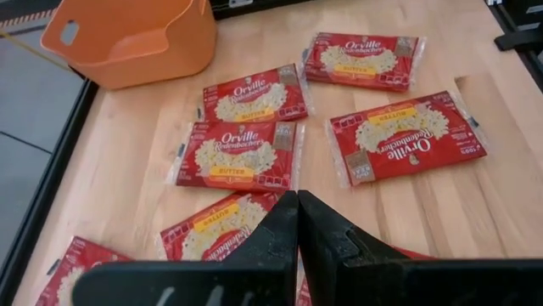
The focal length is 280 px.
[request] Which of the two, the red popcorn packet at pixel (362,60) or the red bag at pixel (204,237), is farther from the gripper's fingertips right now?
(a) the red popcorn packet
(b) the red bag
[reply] (a)
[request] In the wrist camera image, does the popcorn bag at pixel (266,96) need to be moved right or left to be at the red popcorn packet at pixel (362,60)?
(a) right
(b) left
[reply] (a)
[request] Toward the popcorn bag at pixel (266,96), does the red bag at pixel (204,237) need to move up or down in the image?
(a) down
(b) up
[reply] (b)
